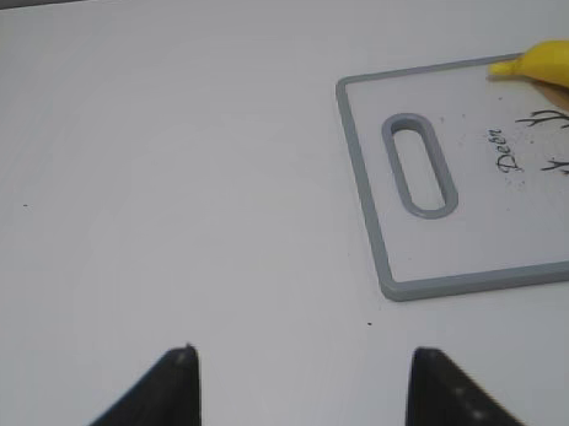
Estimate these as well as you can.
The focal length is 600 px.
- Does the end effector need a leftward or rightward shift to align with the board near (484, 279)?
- Right.
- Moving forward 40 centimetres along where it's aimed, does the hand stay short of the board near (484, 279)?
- No.
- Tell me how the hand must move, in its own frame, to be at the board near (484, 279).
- Right: 11.9 centimetres; down: 8.9 centimetres; forward: 25.1 centimetres.
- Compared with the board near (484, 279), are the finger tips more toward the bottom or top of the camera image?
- Bottom.
